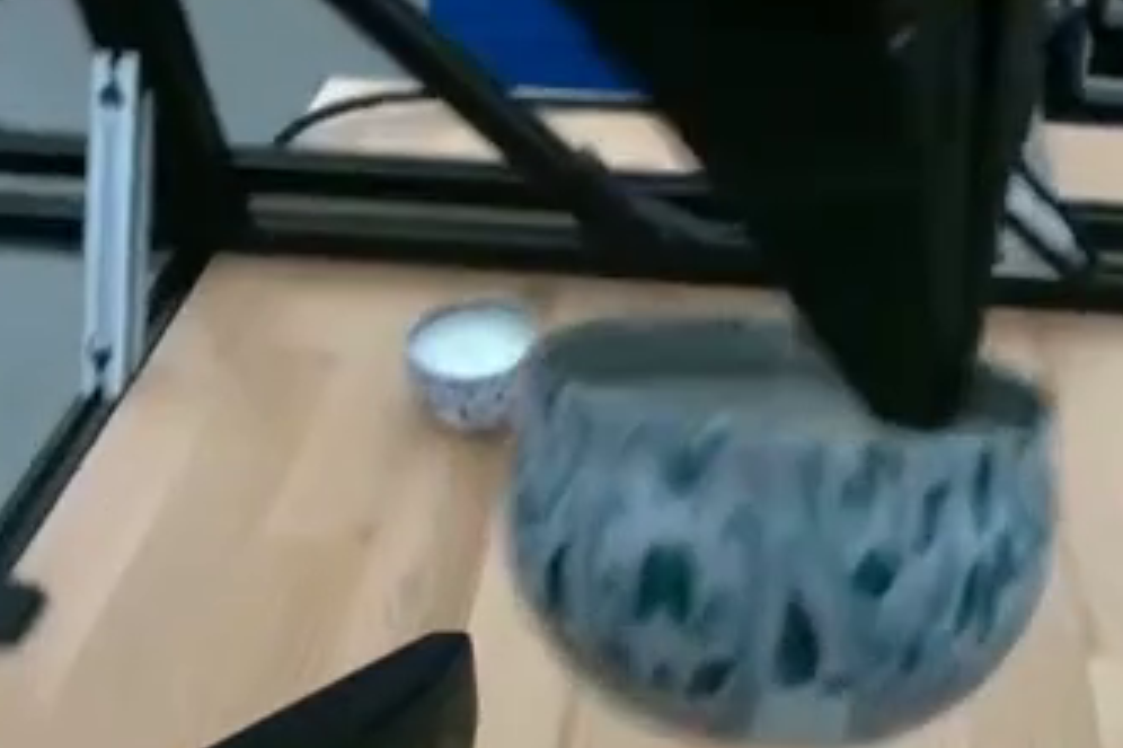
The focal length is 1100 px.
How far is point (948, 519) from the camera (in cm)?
10.3
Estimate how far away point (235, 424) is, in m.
0.487
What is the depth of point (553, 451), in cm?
11.2
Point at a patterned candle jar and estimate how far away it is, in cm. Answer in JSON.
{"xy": [786, 553], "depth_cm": 10.0}
